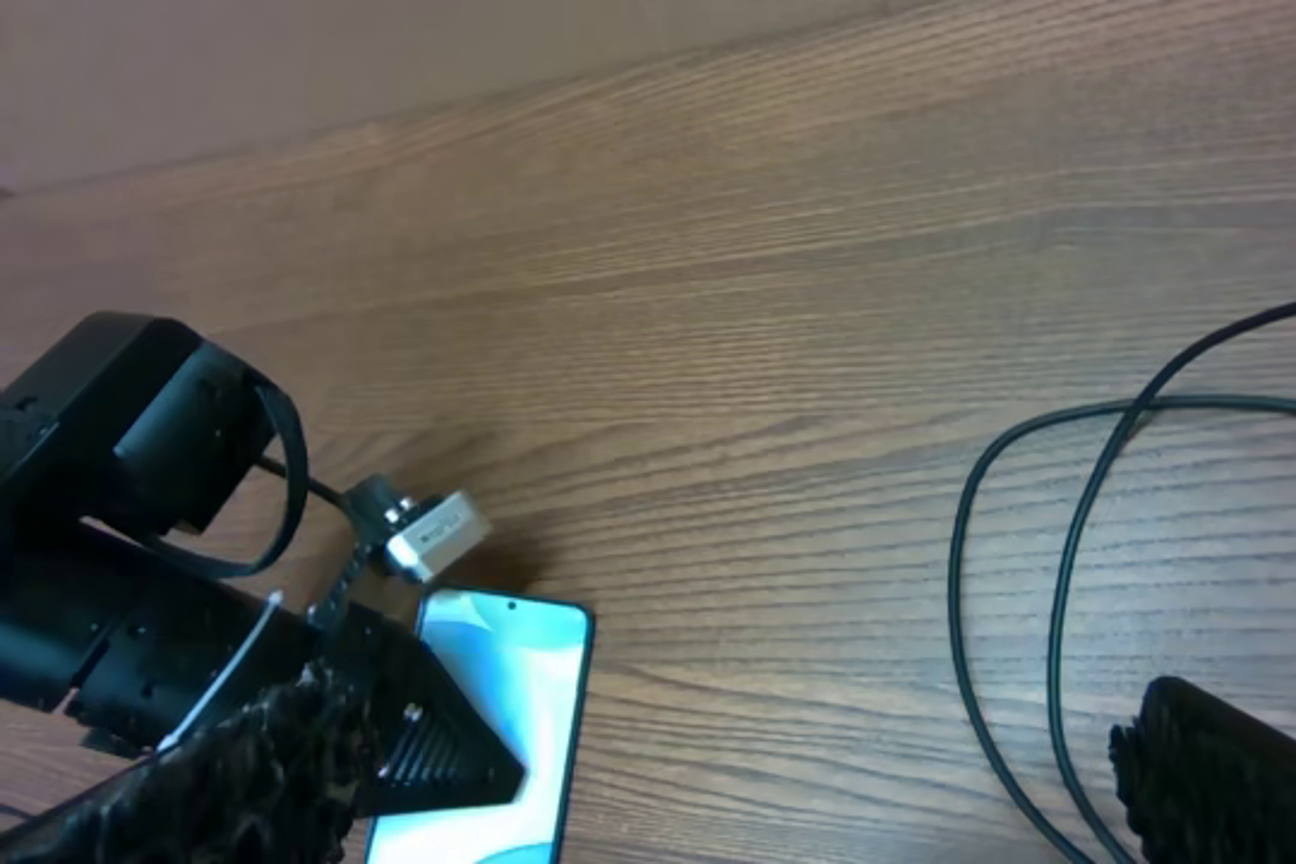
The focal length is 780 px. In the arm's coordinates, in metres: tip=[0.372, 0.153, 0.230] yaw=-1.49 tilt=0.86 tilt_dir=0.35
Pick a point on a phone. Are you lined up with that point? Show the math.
Phone: pixel (510, 644)
Spot straight below the gripper: (941, 737)
Offset right in the picture ~ -0.192 m
Offset up in the picture ~ 0.040 m
Picture right, in the arm's axes = (cos(yaw), sin(yaw)) = (cos(-1.49), sin(-1.49)) = (0.081, -0.997)
Picture up, in the arm's axes = (-sin(yaw), cos(yaw)) = (0.997, 0.081)
Move = offset right * picture right + offset up * picture up = -0.192 * (0.081, -0.997) + 0.040 * (0.997, 0.081) = (0.024, 0.195) m
Target = tip + move = (0.372, 0.153) + (0.024, 0.195) = (0.396, 0.348) m
Distance to move = sqrt(0.024**2 + 0.195**2) = 0.196 m
Lined up (within 0.02 m)? 0.196 >= 0.02, so no
